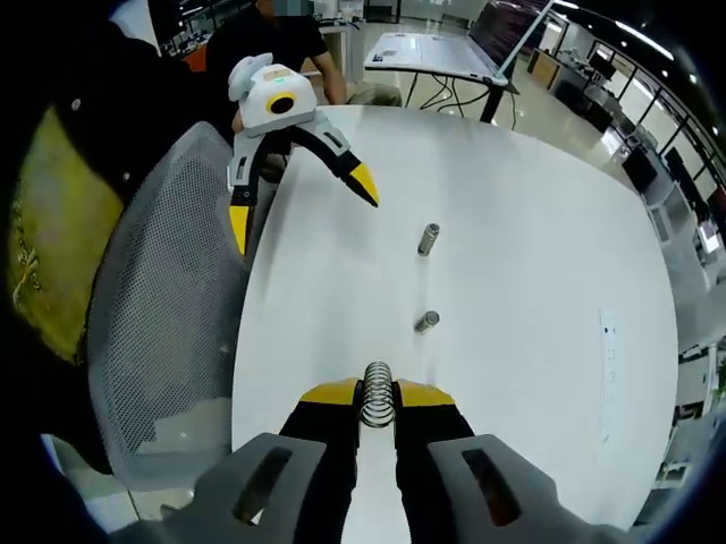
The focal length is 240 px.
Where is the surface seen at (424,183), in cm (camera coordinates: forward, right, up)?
(35.4, 8.2, 14.8)

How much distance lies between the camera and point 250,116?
0.165 metres

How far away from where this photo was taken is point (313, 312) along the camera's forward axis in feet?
0.904

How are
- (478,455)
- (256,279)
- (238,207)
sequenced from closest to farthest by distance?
1. (478,455)
2. (238,207)
3. (256,279)

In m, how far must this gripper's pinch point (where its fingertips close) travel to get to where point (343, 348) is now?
0.142

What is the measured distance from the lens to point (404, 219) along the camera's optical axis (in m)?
0.326

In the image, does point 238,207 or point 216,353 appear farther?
point 216,353

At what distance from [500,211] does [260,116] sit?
359 millimetres

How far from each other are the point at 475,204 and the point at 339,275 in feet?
0.778

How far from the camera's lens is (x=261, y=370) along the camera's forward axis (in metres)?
0.248

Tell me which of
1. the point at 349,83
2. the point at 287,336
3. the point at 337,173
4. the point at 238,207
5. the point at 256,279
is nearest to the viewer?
the point at 238,207

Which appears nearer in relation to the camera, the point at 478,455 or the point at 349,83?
the point at 478,455

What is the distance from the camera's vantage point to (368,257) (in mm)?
303

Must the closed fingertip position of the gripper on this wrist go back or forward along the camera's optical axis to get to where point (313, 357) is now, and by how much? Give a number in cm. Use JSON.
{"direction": "forward", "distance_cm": 13.1}

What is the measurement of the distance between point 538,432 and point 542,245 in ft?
0.948

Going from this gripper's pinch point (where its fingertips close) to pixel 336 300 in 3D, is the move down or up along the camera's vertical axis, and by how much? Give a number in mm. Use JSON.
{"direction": "up", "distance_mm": 33}

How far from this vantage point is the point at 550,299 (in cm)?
28.8

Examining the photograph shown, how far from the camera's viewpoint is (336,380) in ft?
0.813

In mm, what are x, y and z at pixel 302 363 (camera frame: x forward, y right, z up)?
(253, -80, -98)

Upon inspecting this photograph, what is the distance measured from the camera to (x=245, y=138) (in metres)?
0.196

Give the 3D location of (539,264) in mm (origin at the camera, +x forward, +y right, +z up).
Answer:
(309, 257, 19)

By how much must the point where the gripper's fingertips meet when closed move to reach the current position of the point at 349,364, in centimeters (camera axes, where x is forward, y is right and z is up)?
(13.0, -3.0, -3.6)

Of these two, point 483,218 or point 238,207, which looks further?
point 483,218

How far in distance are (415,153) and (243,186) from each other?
11.83 inches

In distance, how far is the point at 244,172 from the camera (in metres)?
0.200

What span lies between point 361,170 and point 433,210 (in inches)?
5.55

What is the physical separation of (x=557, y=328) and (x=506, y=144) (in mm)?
399
